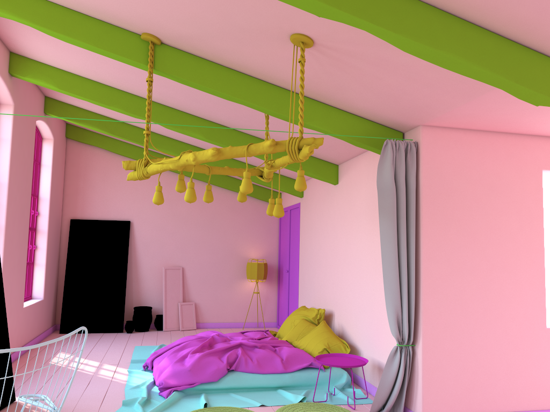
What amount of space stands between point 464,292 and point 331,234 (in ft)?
8.88

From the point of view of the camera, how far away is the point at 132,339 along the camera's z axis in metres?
8.56

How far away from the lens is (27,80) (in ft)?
20.5

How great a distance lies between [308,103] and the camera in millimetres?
4845

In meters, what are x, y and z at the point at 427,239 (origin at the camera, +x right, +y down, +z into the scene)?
(1.50, 0.27, 4.66)

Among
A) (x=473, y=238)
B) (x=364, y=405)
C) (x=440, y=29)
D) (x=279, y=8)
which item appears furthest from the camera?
(x=364, y=405)

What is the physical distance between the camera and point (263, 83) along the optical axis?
4.76m

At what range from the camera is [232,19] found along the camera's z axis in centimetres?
377

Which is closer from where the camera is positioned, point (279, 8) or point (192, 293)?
point (279, 8)

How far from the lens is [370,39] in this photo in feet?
11.5

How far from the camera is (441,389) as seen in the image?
15.0 feet

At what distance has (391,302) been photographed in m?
4.66

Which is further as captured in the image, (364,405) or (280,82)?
(364,405)

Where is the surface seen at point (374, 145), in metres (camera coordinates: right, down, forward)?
(1.04, -0.69, 4.97)

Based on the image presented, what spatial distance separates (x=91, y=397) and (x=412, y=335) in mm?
3502

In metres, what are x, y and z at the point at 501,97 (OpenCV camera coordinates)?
(1.85, -0.93, 3.88)

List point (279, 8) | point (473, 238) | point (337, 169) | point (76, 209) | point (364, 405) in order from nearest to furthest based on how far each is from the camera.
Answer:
1. point (279, 8)
2. point (473, 238)
3. point (364, 405)
4. point (337, 169)
5. point (76, 209)

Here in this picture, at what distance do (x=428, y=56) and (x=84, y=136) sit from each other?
8.24 metres

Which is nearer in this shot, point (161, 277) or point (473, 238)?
point (473, 238)

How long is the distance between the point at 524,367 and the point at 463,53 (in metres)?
3.42

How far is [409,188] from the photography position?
4727mm

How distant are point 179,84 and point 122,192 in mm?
4886

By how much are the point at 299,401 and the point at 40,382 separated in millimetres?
3149
